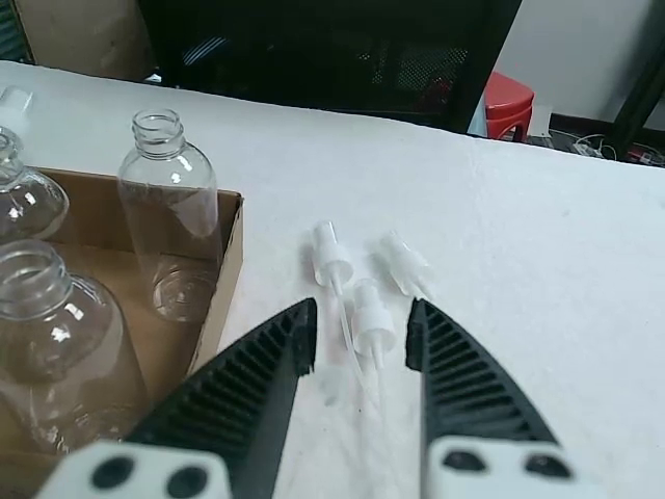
Prompt: camera to the spot at pixel column 31, row 411 distance pls
Give it in m.
Response: 0.196 m

Prompt: Estimate depth: the spot at pixel column 356, row 102. Give it in m.
Response: 0.674 m

Prompt: I need to know: is the spot at pixel column 614, row 413 over 0.4 m from the camera?
Response: no

Prompt: Does the spot at pixel column 621, row 329 appear closer to the camera than the spot at pixel column 19, row 391 in this picture?
Response: no

Prompt: Which has the larger depth value, the spot at pixel column 391, row 393 or the spot at pixel column 552, row 293?
Response: the spot at pixel column 552, row 293

Prompt: Calculate the distance from the spot at pixel column 391, row 393 to the spot at pixel column 356, row 102. Give it in m.
Response: 0.503 m

